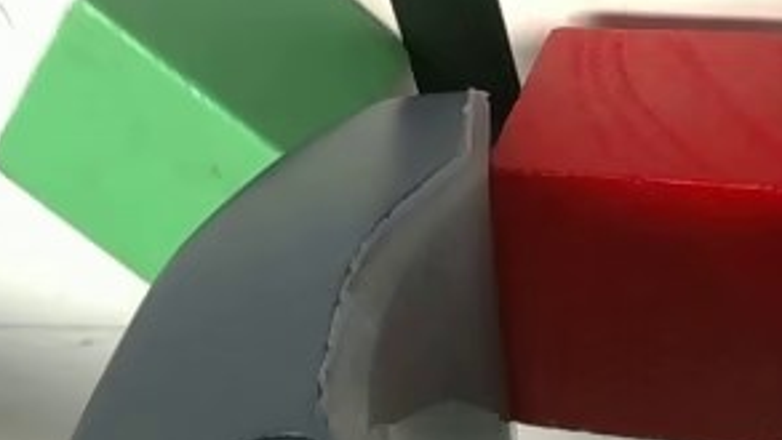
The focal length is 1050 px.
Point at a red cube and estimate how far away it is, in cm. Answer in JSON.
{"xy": [668, 161], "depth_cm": 11.6}
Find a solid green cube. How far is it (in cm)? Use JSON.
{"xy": [212, 52], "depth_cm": 14.3}
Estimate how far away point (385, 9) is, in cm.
16.9
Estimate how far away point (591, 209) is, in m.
0.117
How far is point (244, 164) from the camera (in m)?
0.142
